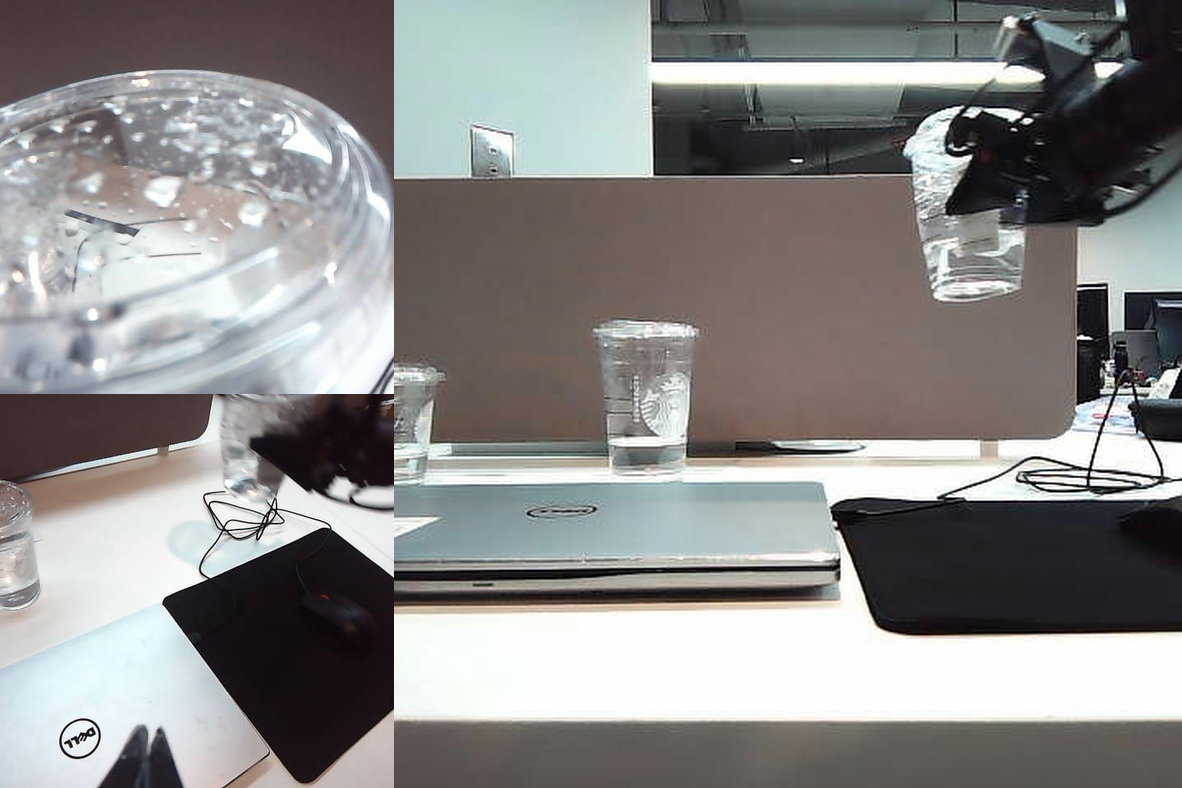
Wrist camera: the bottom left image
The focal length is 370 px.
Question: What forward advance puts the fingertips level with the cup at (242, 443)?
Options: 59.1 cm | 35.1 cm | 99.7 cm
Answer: 35.1 cm

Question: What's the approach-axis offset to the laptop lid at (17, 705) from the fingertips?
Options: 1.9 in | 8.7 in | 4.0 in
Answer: 8.7 in

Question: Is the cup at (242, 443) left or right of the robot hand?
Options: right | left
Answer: right

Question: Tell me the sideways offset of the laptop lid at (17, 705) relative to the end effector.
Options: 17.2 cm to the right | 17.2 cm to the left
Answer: 17.2 cm to the left

